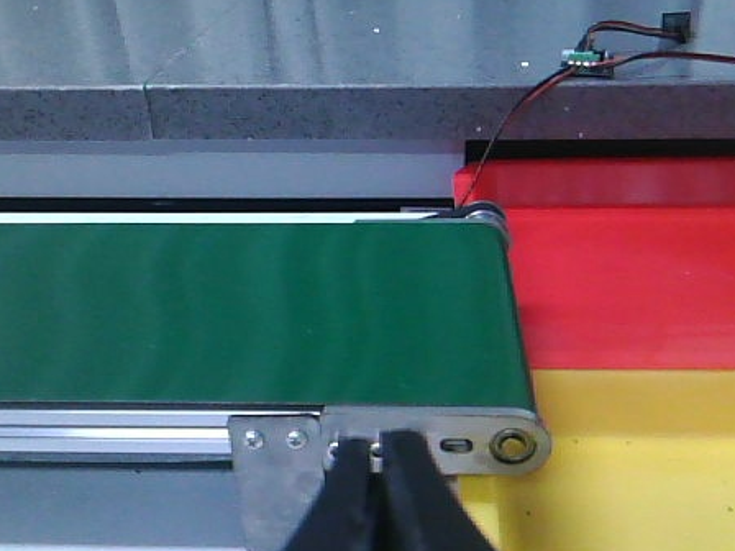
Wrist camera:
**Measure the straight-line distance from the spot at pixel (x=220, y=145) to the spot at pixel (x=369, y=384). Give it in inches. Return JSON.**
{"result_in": 13.1}

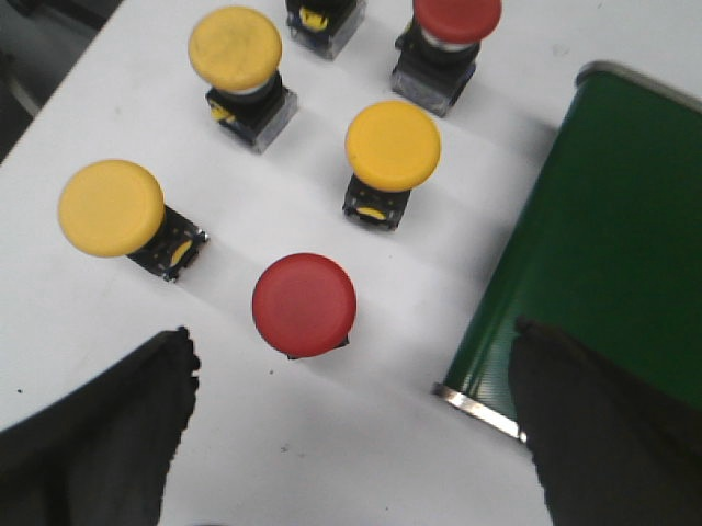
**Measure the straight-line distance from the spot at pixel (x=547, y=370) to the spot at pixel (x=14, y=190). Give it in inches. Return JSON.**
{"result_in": 11.0}

